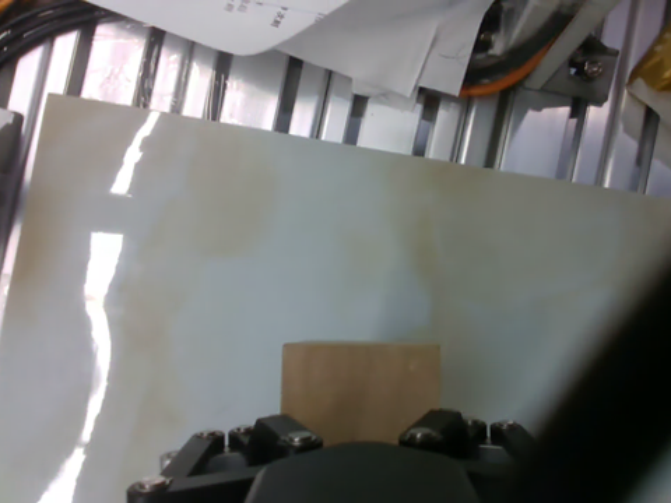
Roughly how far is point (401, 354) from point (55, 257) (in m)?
0.262

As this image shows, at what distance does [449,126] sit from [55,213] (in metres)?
0.227

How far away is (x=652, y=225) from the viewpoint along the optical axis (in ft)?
1.101

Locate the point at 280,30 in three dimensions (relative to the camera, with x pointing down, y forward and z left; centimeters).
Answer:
(-10.8, 31.0, 2.7)

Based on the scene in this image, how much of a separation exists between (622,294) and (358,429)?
22.5 cm

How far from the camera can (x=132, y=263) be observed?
0.361 metres

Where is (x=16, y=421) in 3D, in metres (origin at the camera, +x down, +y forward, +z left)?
(0.094, 0.365, 0.177)

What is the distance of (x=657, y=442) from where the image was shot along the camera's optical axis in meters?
0.332

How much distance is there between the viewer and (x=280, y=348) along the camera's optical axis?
1.153 ft

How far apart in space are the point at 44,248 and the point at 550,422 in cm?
29.6

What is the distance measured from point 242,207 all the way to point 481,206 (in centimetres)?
13.3

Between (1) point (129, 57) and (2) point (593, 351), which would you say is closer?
(2) point (593, 351)

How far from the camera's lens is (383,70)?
0.330 metres

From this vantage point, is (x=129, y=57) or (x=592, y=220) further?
(x=129, y=57)

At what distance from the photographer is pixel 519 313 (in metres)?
0.340

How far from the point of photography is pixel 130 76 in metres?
0.367

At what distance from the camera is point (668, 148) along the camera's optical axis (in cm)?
33.6

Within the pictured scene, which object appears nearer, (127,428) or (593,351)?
(593,351)

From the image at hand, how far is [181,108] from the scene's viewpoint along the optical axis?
1.193ft

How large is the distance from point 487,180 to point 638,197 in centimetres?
8.2

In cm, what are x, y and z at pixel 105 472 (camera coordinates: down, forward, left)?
(12.2, 35.8, 12.6)
